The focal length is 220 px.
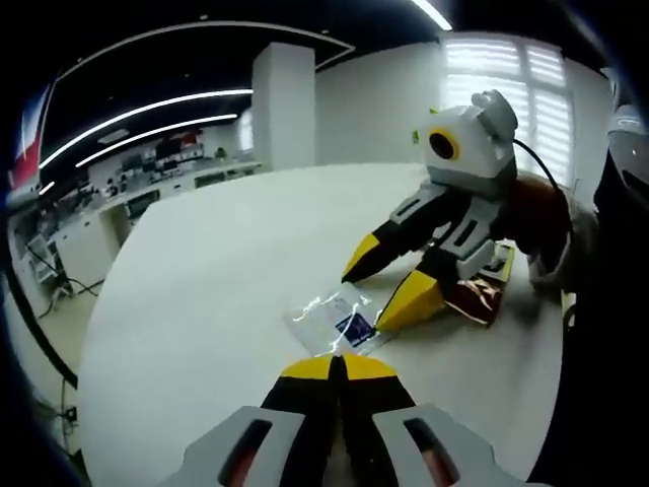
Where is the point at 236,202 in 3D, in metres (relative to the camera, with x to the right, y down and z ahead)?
(-0.240, -0.134, 0.479)

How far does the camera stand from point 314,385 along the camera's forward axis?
7.4 cm

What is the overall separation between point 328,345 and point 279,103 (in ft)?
9.739

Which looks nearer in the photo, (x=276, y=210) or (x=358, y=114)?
(x=276, y=210)

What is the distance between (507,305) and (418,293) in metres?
0.114

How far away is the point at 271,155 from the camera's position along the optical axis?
8.051 feet

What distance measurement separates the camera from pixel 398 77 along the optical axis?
2.061 m

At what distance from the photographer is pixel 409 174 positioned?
2.988ft

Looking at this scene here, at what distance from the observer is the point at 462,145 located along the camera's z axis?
0.117 metres

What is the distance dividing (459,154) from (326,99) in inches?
160.37

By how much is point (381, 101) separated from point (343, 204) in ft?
9.721

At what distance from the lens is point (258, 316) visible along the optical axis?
0.155 m

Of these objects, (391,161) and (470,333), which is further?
(391,161)

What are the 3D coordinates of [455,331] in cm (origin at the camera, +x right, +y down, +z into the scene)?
(9.0, 5.5, 13.5)

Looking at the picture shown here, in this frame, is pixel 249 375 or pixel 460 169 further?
pixel 460 169

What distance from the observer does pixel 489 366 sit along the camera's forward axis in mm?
102

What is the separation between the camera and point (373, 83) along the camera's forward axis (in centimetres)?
236.1

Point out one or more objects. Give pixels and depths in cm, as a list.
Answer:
- white round table (203, 274): 20.4 cm
- dark red packet (482, 296): 16.1 cm
- blue label (359, 330): 14.2 cm
